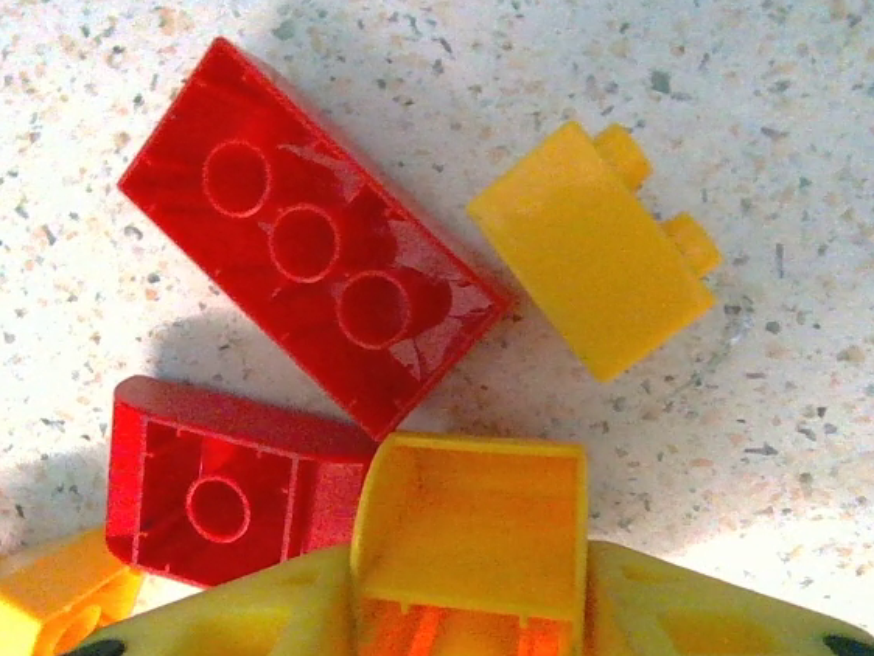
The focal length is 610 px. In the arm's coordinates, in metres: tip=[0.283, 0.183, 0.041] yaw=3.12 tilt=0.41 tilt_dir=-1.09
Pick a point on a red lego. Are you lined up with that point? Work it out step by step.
Red lego: pixel (293, 227)
Spot straight below the gripper: (468, 577)
Offset right in the picture ~ -0.031 m
Offset up in the picture ~ 0.054 m
Picture right, in the arm's axes = (cos(yaw), sin(yaw)) = (cos(3.12), sin(3.12)) = (-1.000, 0.022)
Picture up, in the arm's axes = (-sin(yaw), cos(yaw)) = (-0.022, -1.000)
Move = offset right * picture right + offset up * picture up = -0.031 * (-1.000, 0.022) + 0.054 * (-0.022, -1.000) = (0.030, -0.055) m
Goal = tip + move = (0.283, 0.183) + (0.030, -0.055) = (0.313, 0.128) m
Length of the move = sqrt(0.030**2 + (-0.055)**2) = 0.063 m
Lined up (within 0.02 m)? 0.063 >= 0.02, so no
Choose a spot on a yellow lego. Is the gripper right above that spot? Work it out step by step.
Yellow lego: pixel (610, 274)
Spot straight below the gripper: (468, 577)
Offset right in the picture ~ 0.020 m
Offset up in the picture ~ 0.045 m
Picture right, in the arm's axes = (cos(yaw), sin(yaw)) = (cos(3.12), sin(3.12)) = (-1.000, 0.022)
Picture up, in the arm's axes = (-sin(yaw), cos(yaw)) = (-0.022, -1.000)
Move = offset right * picture right + offset up * picture up = 0.020 * (-1.000, 0.022) + 0.045 * (-0.022, -1.000) = (-0.021, -0.045) m
Goal = tip + move = (0.283, 0.183) + (-0.021, -0.045) = (0.262, 0.138) m
Length of the move = sqrt((-0.021)**2 + (-0.045)**2) = 0.050 m
Lined up (within 0.02 m)? 0.050 >= 0.02, so no
